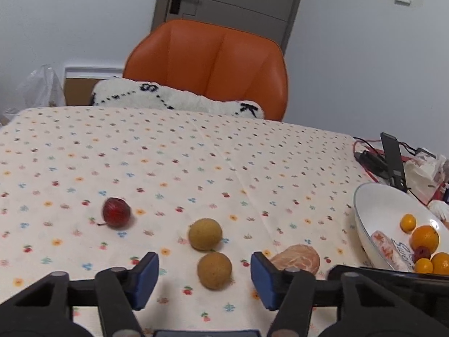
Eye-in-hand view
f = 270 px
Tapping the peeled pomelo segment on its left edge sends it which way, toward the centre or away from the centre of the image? away from the centre
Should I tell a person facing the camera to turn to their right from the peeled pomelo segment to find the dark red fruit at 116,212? yes
